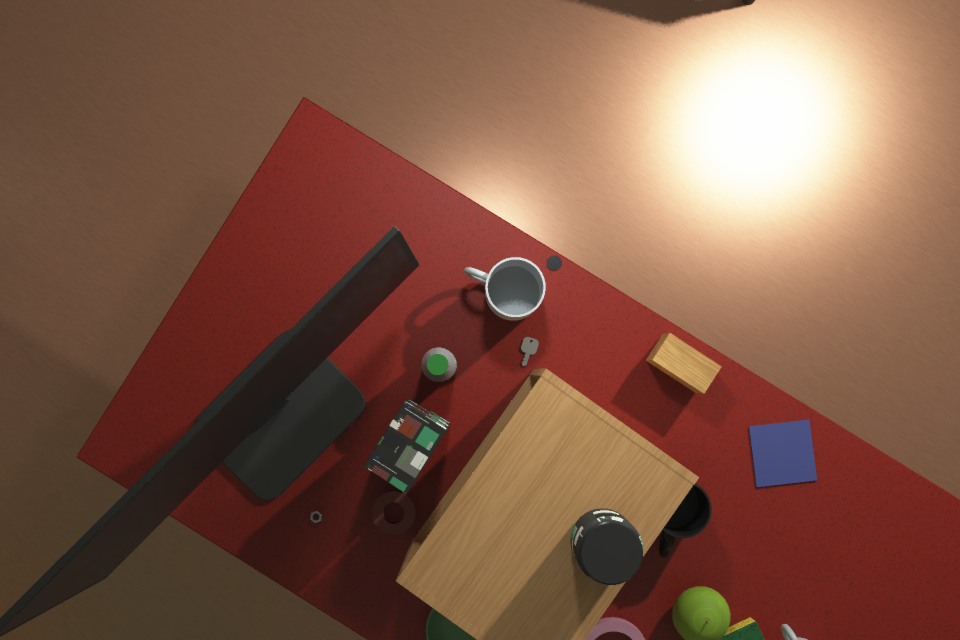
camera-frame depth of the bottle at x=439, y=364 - 1.54 metres
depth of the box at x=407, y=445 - 1.48 metres
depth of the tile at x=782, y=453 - 1.65 metres
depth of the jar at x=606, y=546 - 1.23 metres
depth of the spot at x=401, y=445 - 1.48 metres
